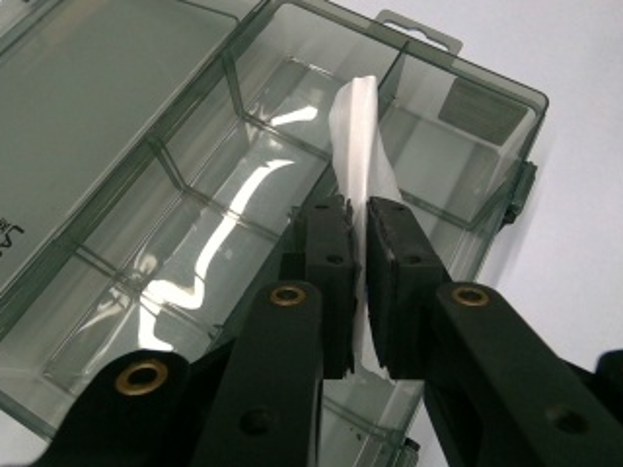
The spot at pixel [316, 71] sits twenty-three centimetres from the camera.
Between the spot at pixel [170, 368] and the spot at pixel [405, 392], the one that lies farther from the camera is the spot at pixel [405, 392].
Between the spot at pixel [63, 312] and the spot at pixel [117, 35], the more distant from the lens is the spot at pixel [117, 35].
